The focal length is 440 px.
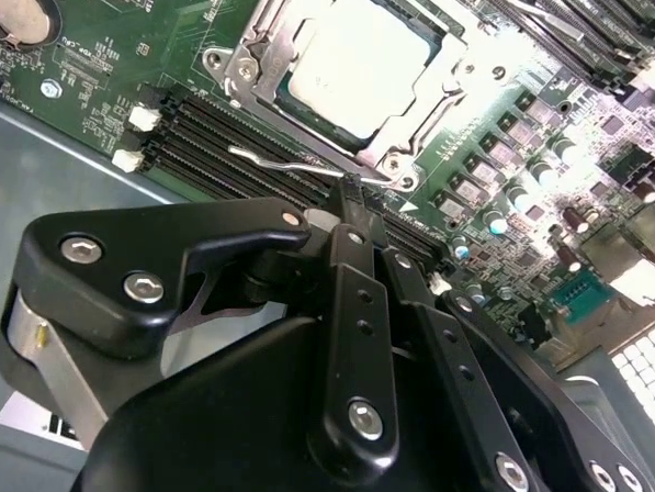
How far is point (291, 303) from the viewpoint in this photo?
11.4cm

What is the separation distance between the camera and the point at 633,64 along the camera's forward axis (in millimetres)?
151

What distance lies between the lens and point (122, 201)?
0.178m

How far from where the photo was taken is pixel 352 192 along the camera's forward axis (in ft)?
0.494

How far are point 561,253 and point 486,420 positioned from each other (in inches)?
6.39

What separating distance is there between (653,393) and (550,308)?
6.0 cm

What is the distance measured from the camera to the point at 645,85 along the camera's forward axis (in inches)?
5.91

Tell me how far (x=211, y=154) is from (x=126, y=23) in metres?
0.058

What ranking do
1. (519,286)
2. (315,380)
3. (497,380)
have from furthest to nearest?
1. (519,286)
2. (497,380)
3. (315,380)

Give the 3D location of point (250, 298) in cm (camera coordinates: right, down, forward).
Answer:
(-1.9, 1.3, 10.9)

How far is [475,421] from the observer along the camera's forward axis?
7.2 centimetres

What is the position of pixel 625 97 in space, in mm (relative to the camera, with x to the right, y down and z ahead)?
(105, -52, 152)

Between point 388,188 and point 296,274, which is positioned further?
point 388,188

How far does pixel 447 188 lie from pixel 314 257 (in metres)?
0.103

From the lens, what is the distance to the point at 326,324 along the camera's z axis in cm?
8.2

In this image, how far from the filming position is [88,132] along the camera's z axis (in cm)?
18.3

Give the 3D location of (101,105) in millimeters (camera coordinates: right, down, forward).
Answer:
(-94, -58, 176)

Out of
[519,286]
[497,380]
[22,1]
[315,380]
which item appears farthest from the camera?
[519,286]

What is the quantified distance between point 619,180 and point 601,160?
11 mm

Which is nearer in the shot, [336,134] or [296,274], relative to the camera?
[296,274]

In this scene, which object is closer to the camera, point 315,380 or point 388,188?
point 315,380

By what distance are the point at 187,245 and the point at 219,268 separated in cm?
1.4

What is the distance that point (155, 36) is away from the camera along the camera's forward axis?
16.1 cm
